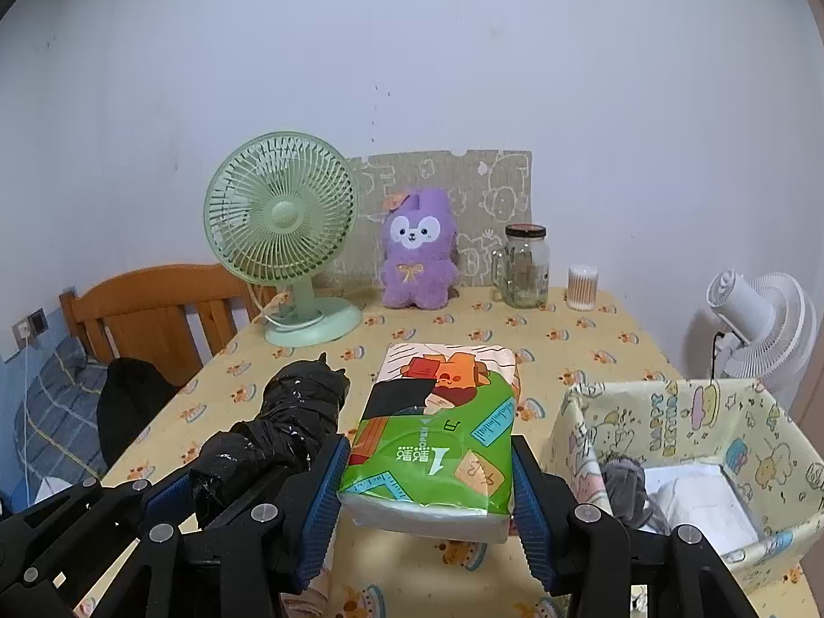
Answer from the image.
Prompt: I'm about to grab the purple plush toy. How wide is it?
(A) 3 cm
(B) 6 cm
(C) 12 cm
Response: C

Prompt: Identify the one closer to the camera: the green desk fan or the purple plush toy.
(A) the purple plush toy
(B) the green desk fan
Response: B

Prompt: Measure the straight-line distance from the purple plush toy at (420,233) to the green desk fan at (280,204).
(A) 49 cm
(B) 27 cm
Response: B

